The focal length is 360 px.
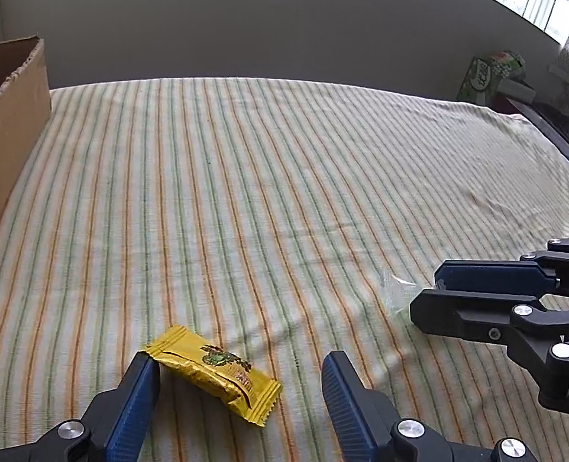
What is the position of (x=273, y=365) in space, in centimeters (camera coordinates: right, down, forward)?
(-0.3, 5.0, 13.0)

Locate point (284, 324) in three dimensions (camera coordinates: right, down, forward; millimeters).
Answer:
(0, 38, 145)

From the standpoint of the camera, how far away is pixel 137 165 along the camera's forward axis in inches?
7.77

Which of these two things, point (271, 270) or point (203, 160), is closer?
point (271, 270)

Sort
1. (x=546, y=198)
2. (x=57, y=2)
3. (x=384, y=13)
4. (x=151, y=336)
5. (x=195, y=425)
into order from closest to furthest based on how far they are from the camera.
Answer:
(x=195, y=425), (x=151, y=336), (x=546, y=198), (x=57, y=2), (x=384, y=13)

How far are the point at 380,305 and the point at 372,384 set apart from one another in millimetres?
41

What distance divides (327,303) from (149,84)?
0.234 metres

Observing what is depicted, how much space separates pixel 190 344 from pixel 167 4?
2.184 feet

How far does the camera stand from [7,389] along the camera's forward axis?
95 millimetres

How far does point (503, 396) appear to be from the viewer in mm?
139

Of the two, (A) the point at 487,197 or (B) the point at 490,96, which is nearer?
(A) the point at 487,197

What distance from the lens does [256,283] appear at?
0.157 m

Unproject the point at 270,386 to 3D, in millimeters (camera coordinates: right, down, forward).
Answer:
(-4, 52, 115)

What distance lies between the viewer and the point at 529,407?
13.6 centimetres

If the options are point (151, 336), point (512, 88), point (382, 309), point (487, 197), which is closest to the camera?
point (151, 336)

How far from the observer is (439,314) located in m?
0.134

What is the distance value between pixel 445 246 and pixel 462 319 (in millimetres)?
96

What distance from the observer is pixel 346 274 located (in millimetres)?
173

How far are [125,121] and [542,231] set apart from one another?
0.336 meters

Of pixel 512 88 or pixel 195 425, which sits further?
pixel 512 88

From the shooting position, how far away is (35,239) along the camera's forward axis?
147 millimetres

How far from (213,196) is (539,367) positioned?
16.9 cm

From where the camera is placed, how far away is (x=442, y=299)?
0.131m
